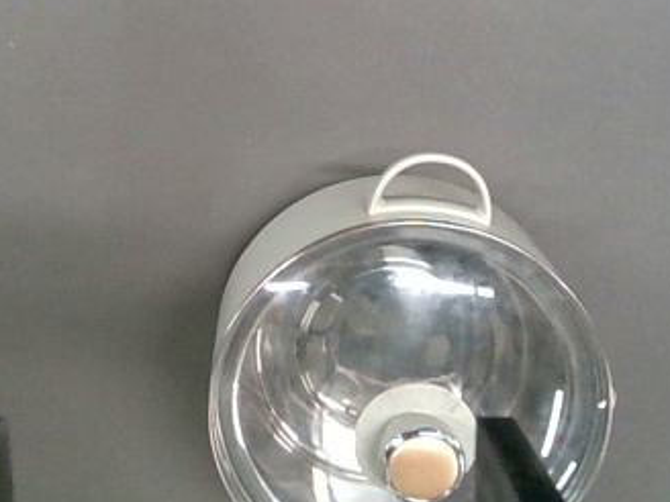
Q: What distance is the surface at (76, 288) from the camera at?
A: 23.1 inches or so.
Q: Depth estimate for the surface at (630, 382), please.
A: Its depth is about 25.1 inches.
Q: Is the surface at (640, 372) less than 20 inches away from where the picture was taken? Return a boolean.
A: false
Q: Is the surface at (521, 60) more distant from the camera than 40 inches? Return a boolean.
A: false
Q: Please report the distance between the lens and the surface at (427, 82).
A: About 22.1 inches from the camera.
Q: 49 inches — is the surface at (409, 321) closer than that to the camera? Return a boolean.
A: true
